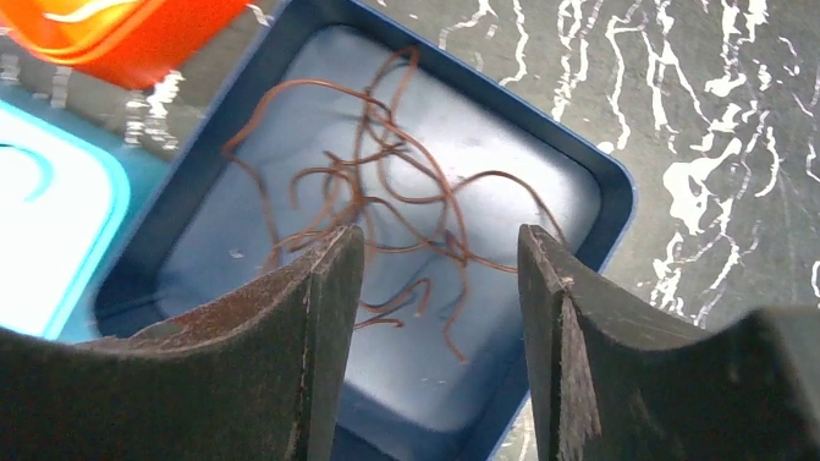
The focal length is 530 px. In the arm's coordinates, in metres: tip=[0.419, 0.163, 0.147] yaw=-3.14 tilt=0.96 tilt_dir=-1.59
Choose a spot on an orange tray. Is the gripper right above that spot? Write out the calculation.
Orange tray: at (138, 38)
Going straight down, the gripper lands at: (439, 227)
Gap right in the picture ≈ -0.138 m
Gap up in the picture ≈ 0.087 m
Picture right, in the arm's axes = (cos(yaw), sin(yaw)) = (cos(-3.14), sin(-3.14)) = (-1.000, -0.002)
Picture up, in the arm's axes = (-sin(yaw), cos(yaw)) = (0.002, -1.000)
Move = gap right * picture right + gap up * picture up = -0.138 * (-1.000, -0.002) + 0.087 * (0.002, -1.000) = (0.138, -0.087) m
Target = tip + move = (0.419, 0.163) + (0.138, -0.087) = (0.557, 0.076) m
Length of the move = sqrt(0.138^2 + (-0.087)^2) = 0.163 m
Lined up (within 0.02 m)? 0.163 >= 0.02, so no
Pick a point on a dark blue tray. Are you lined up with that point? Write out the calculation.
Dark blue tray: at (430, 406)
Going straight down, the gripper lands at: (439, 227)
Gap right in the picture ≈ -0.004 m
Gap up in the picture ≈ -0.094 m
Picture right, in the arm's axes = (cos(yaw), sin(yaw)) = (cos(-3.14), sin(-3.14)) = (-1.000, -0.002)
Picture up, in the arm's axes = (-sin(yaw), cos(yaw)) = (0.002, -1.000)
Move = gap right * picture right + gap up * picture up = -0.004 * (-1.000, -0.002) + (-0.094) * (0.002, -1.000) = (0.004, 0.094) m
Target = tip + move = (0.419, 0.163) + (0.004, 0.094) = (0.423, 0.257) m
Length of the move = sqrt(0.004^2 + 0.094^2) = 0.094 m
Lined up (within 0.02 m)? 0.094 >= 0.02, so no
